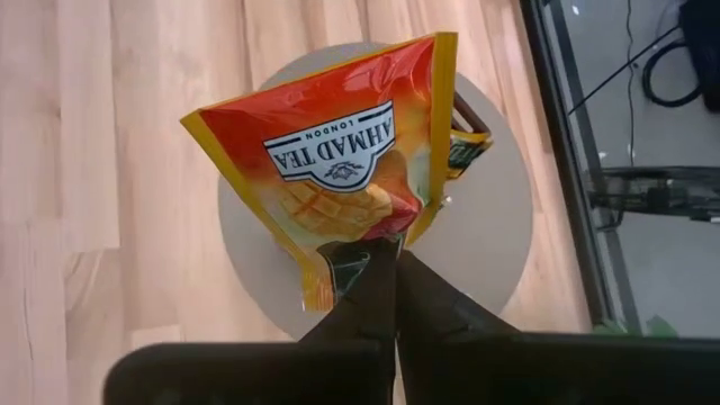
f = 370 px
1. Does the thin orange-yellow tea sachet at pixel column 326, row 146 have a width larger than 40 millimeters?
Yes
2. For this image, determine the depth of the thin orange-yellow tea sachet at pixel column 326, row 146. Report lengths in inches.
3.5 inches
